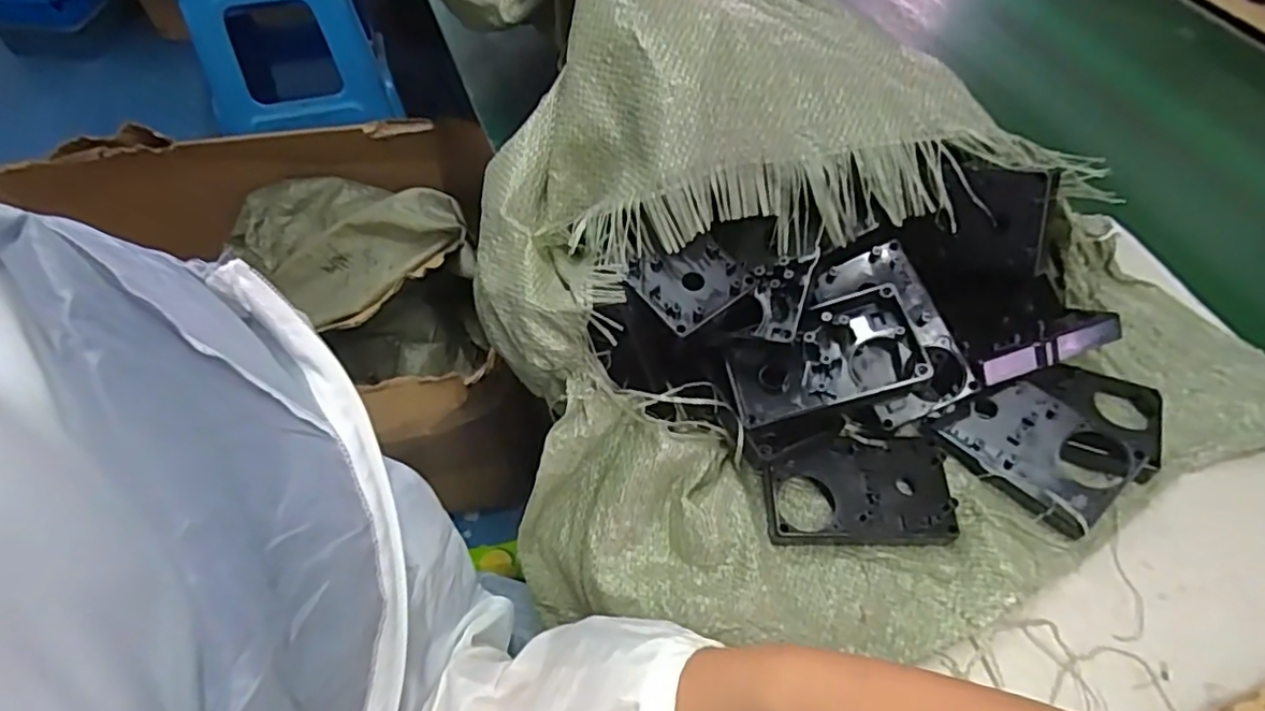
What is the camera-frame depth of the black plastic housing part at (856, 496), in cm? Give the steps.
Edge pixels: (762, 491), (950, 491)
Physical size parallel to the image plane ~ 10.3 cm
Size in pixels = 950 - 762 = 188 px
Focal length ~ 670 px
Depth = focal length * physical size / size in pixels = 670 * 10.3 / 188 = 36.7 cm
